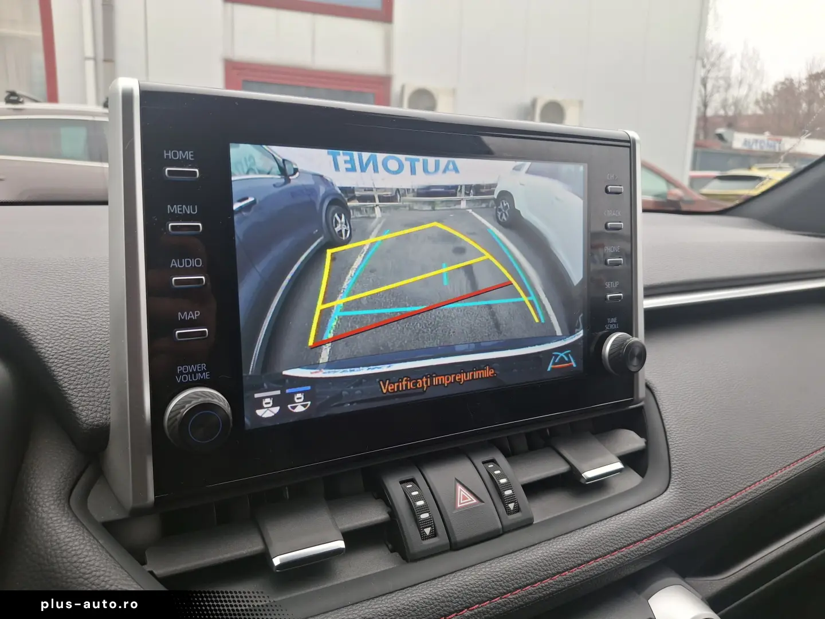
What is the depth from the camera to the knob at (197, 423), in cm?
20.3
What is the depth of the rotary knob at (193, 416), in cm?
20.3
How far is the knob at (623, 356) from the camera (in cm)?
30.8
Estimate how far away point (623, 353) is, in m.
0.301
